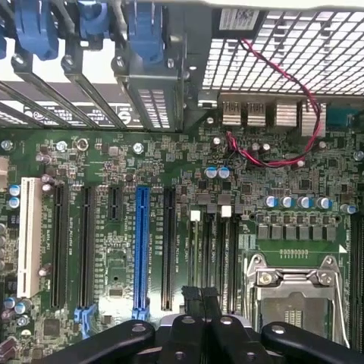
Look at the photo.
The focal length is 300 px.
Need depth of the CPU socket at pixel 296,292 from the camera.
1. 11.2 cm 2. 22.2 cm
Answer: 2
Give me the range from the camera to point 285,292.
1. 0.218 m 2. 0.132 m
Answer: 1
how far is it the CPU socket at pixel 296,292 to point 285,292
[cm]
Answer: 1.1 cm
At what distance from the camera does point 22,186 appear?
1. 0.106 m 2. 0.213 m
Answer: 2
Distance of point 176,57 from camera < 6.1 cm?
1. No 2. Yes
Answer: 1
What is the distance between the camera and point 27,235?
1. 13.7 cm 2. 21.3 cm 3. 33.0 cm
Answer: 2
